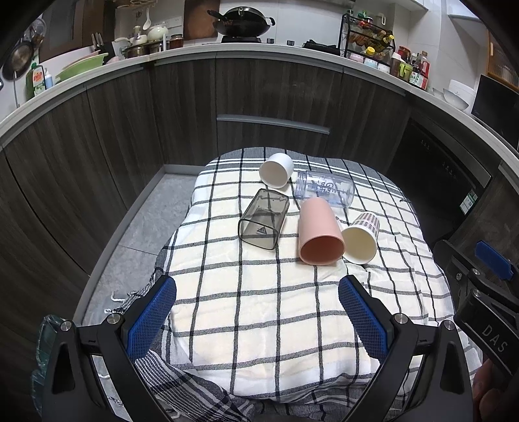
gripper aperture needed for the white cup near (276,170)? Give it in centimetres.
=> 8.2 centimetres.
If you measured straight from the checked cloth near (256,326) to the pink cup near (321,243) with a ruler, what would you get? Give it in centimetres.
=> 17.3 centimetres.
